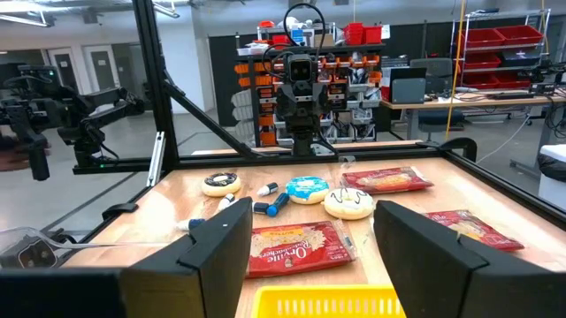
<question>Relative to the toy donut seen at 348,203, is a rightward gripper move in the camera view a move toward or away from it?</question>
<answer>Toward</answer>
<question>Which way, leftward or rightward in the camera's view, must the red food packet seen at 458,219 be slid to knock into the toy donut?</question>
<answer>Leftward</answer>
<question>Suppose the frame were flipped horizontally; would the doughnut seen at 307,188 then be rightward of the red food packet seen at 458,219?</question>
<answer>Yes</answer>
